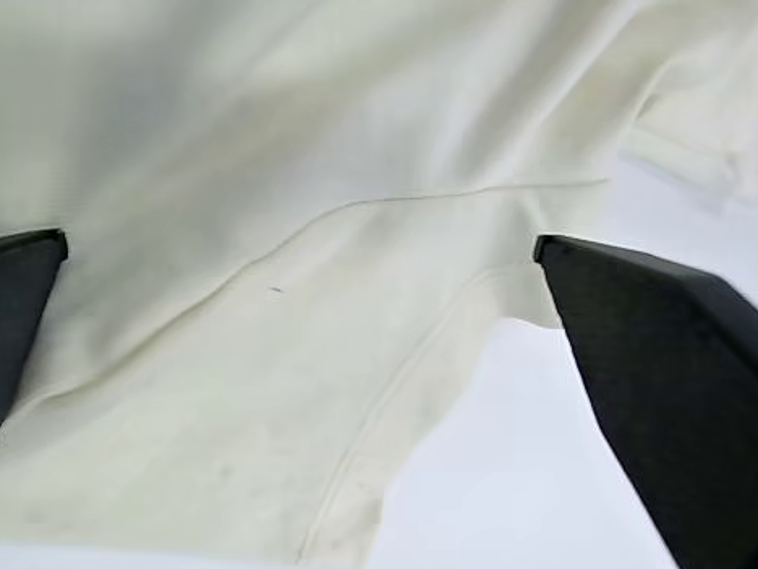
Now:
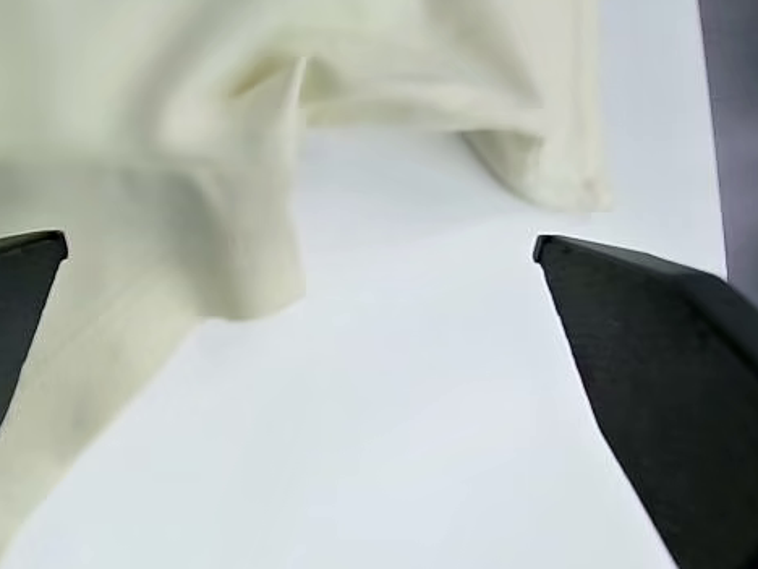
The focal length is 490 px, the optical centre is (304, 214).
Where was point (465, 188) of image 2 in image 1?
hidden
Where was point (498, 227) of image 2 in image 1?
hidden
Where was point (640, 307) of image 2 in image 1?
on the gripper
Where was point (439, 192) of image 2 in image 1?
hidden
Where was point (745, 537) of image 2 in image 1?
on the gripper
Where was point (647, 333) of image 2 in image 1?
on the gripper
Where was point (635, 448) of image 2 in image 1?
on the gripper
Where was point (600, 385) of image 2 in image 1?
on the gripper
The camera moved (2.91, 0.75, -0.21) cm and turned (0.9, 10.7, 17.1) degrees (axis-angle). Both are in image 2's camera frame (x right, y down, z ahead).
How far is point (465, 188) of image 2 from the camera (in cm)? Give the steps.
Match in image 1: hidden, so can't triangulate
Estimated depth ≈ 20.9 cm
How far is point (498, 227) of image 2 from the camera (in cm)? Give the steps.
Match in image 1: hidden, so can't triangulate
Estimated depth ≈ 22.1 cm
